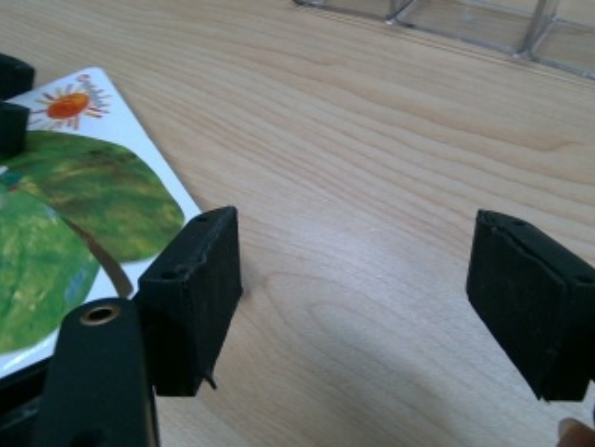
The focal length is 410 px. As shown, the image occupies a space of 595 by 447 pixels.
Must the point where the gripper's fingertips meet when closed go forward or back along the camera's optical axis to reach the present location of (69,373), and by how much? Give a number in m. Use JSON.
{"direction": "back", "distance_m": 0.057}

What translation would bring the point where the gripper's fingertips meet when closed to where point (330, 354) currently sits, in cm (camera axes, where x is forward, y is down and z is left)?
(2.3, 3.7, 0.4)

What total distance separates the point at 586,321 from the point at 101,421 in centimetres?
7.3

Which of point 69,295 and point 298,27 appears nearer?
point 69,295

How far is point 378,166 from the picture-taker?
18.2cm

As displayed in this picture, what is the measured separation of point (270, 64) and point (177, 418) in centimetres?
19.4

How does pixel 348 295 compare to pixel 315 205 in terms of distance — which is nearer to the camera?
pixel 348 295

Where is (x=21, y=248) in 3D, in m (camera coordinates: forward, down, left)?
(0.161, 0.010, 0.106)

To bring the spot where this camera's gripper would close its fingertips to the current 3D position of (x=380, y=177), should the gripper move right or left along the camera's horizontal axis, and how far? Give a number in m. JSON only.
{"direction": "right", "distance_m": 0.021}

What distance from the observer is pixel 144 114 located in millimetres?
229

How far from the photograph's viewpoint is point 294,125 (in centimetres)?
20.6

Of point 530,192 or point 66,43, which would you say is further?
point 66,43

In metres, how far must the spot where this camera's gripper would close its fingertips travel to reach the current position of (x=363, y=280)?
0.041

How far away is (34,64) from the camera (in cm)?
27.8

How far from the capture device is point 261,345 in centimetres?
14.0

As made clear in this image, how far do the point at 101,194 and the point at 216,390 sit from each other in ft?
0.313

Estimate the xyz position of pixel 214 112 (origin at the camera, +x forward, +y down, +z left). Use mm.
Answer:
(222, -60, 44)

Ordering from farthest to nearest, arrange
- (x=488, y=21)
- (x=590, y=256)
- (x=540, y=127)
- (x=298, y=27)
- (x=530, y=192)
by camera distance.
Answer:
(x=298, y=27) → (x=488, y=21) → (x=540, y=127) → (x=530, y=192) → (x=590, y=256)

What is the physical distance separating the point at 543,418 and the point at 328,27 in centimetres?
24.0

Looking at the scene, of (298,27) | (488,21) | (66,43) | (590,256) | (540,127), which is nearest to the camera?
(590,256)

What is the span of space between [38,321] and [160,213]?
2.21 inches

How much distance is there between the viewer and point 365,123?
0.201 m

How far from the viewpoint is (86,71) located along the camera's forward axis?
0.788ft

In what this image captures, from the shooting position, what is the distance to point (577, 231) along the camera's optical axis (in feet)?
0.486

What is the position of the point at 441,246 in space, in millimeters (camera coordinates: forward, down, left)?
(153, 9, -56)

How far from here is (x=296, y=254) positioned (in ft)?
0.527

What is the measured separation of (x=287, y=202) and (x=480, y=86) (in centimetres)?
12.1
